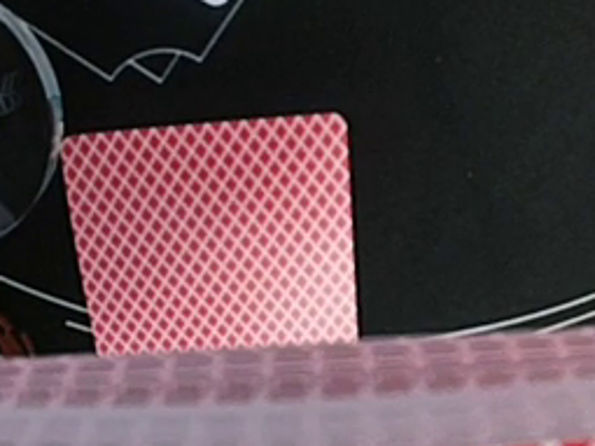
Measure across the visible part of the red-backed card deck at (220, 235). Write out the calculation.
Physical span ~ 6.3 cm
Edges: (78, 245), (350, 226)
Span in the image = sqrt((350 - 78)**2 + (245 - 226)**2) = 273 px
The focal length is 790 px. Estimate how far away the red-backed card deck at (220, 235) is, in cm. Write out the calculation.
Depth = focal length * physical span / span in the image = 790 * 6.3 / 273 = 18.2 cm
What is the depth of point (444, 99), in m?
0.171
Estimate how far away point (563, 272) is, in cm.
18.8
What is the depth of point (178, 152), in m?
0.169
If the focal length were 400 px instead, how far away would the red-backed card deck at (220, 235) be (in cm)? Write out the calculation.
Depth = focal length * physical span / span in the image = 400 * 6.3 / 273 = 9.2 cm
